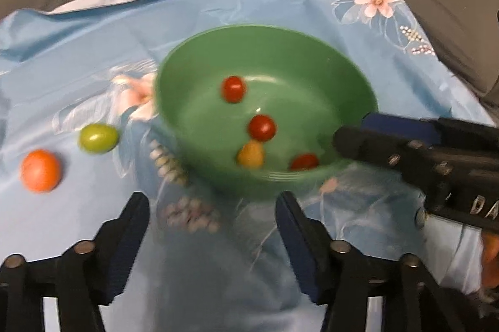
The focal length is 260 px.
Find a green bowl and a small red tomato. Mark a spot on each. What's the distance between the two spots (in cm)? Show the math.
Green bowl: pixel (299, 82), depth ≈ 31.0 cm
Small red tomato: pixel (261, 129), depth ≈ 25.8 cm
Offset across the image ≈ 8.3 cm
Depth offset = 31.0 - 25.8 = 5.2 cm
Total distance = √(offset across the image² + depth offset²) = √(8.3² + 5.2²) = 9.8 cm
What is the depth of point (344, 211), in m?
0.21
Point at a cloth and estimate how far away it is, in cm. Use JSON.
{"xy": [212, 308], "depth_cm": 15.9}
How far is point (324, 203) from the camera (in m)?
0.22
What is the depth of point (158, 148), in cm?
23.0
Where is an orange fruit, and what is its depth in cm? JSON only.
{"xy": [40, 168], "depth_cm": 21.4}
